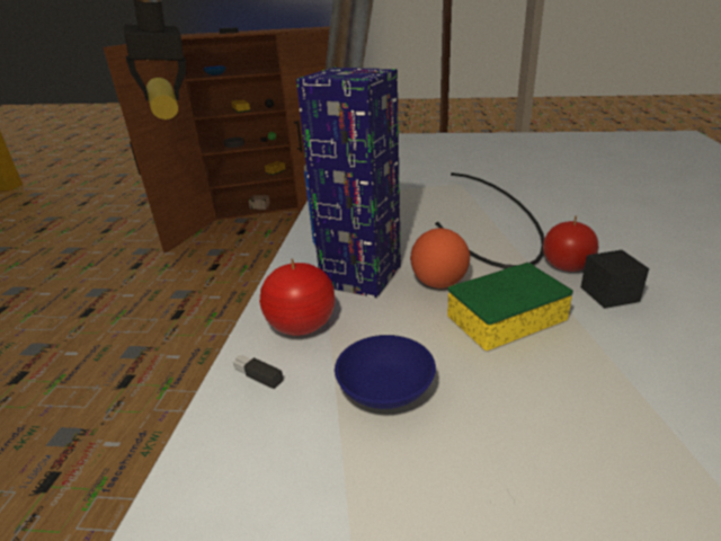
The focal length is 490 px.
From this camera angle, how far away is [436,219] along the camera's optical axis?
71.2 cm

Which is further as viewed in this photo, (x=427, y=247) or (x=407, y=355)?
(x=427, y=247)

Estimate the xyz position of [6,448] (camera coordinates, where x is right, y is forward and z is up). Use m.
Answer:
(-0.872, 1.251, -0.438)

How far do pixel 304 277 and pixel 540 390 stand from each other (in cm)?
23.1

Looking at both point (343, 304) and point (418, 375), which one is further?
point (343, 304)

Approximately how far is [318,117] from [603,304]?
0.346 metres

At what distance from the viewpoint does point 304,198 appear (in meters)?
2.316

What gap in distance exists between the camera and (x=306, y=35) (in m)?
2.026

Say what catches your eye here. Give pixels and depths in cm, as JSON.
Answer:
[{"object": "box", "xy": [353, 174], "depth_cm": 47.5}, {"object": "bowl", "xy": [384, 371], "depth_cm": 43.0}, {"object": "plug", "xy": [259, 371], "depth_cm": 42.8}, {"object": "cylinder", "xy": [161, 98], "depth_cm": 103.8}]

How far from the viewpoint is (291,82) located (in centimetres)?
206.0

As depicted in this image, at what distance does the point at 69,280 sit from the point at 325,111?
74.33 inches

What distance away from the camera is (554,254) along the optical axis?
54.6cm

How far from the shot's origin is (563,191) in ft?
2.573

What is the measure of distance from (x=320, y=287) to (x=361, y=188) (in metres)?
0.106

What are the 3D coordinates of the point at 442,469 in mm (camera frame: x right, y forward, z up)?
(58, 343, -141)

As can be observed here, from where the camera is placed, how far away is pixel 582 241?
0.530 m

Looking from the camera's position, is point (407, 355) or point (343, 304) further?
point (343, 304)

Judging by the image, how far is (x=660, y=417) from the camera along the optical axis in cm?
36.9
